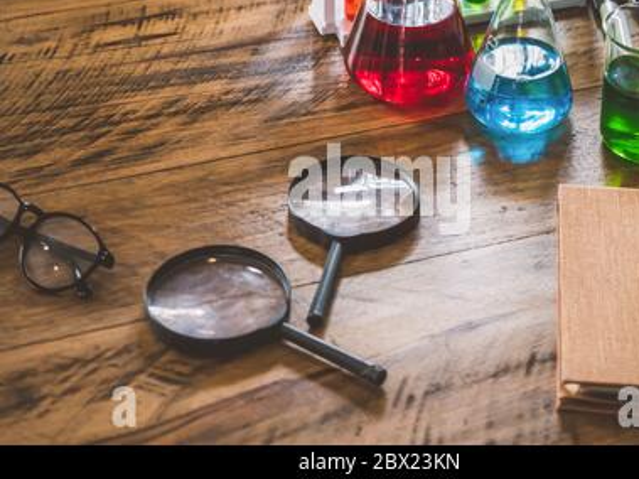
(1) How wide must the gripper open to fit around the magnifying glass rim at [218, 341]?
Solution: 3.2in
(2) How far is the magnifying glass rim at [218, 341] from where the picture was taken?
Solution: 44.3in
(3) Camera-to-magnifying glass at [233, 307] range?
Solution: 45.2in
